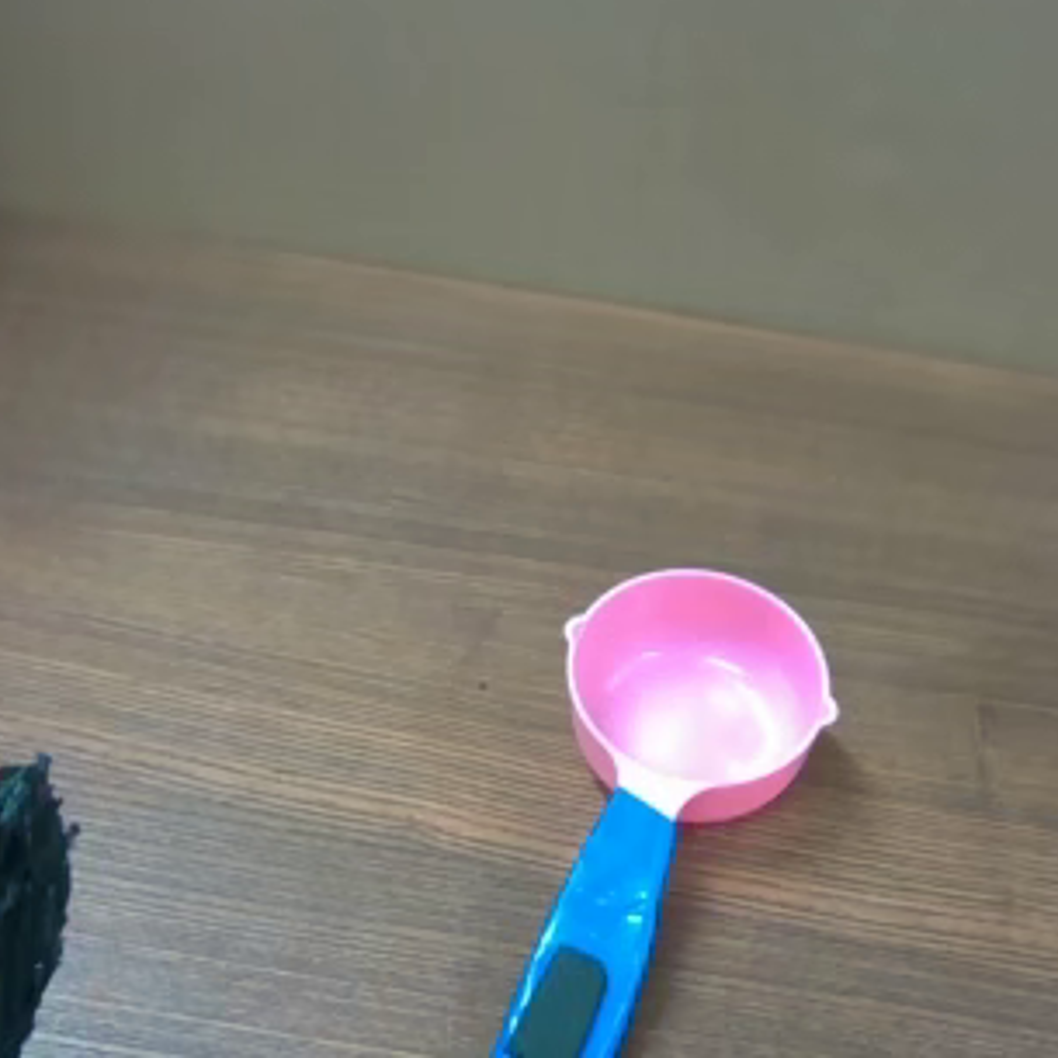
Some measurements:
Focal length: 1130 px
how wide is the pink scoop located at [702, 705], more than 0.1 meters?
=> nope
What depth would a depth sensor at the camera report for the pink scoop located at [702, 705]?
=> About 0.352 meters.
